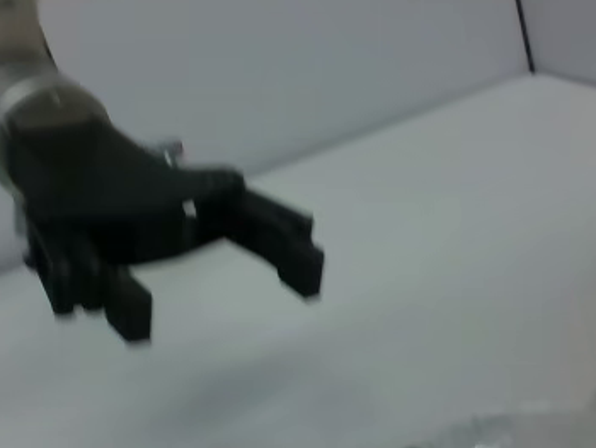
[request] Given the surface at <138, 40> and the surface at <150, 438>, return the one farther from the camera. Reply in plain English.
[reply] The surface at <138, 40> is deeper.
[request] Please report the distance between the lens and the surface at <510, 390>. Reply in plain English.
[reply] Roughly 19.7 inches from the viewpoint.
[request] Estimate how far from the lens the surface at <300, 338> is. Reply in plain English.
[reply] It's 24.0 inches away.
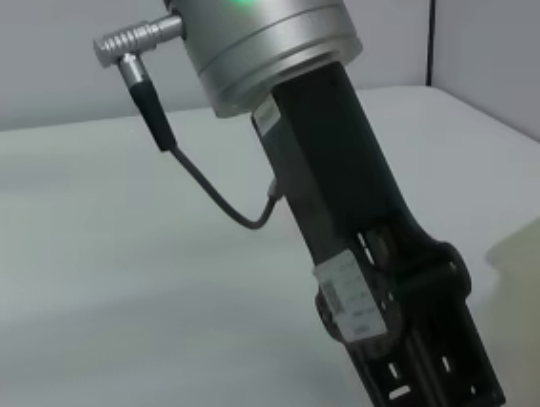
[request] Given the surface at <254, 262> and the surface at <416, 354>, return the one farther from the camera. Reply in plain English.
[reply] The surface at <254, 262> is deeper.
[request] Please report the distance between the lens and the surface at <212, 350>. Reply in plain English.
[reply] Roughly 21.9 inches from the viewpoint.
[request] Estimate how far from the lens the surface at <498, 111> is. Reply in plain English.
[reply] It's 34.9 inches away.
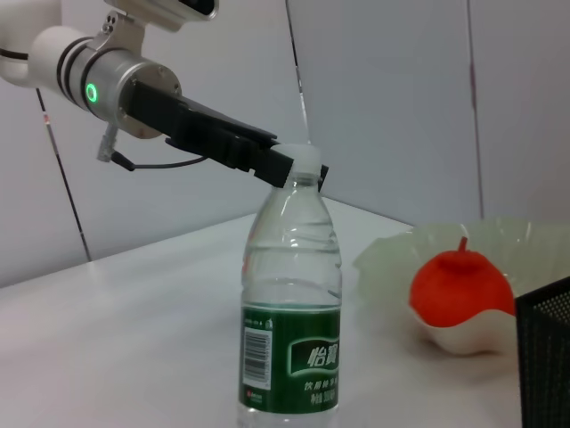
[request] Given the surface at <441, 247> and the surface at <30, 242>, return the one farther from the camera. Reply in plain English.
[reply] The surface at <30, 242> is deeper.
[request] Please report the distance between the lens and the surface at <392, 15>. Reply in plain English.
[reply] Roughly 26.3 inches from the viewpoint.
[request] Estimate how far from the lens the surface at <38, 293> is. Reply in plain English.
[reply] It's 29.3 inches away.
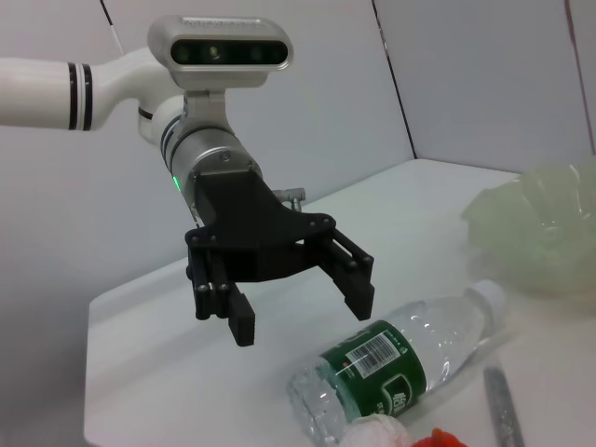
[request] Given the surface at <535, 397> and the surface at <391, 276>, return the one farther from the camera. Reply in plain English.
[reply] The surface at <391, 276> is deeper.
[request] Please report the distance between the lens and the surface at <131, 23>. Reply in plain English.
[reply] Roughly 32.4 inches from the viewpoint.
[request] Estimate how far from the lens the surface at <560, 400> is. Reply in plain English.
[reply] It's 14.4 inches away.
